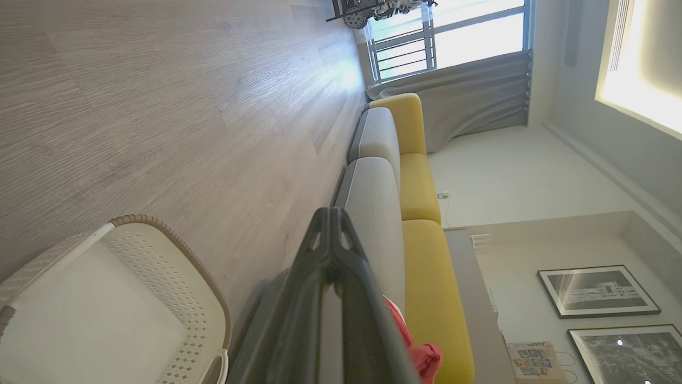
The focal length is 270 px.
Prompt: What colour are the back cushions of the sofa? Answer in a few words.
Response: Mustard yellow

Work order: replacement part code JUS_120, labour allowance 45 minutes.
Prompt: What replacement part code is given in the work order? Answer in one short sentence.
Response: The replacement part code is JUS_120.

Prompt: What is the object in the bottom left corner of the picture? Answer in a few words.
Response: A white plastic basket

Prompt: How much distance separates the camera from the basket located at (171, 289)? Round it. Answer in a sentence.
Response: From where the picture was taken, the basket located at (171, 289) is about 0.4 meters away.

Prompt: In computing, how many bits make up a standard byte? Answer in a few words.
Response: Eight bits

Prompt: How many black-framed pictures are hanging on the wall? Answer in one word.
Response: Two

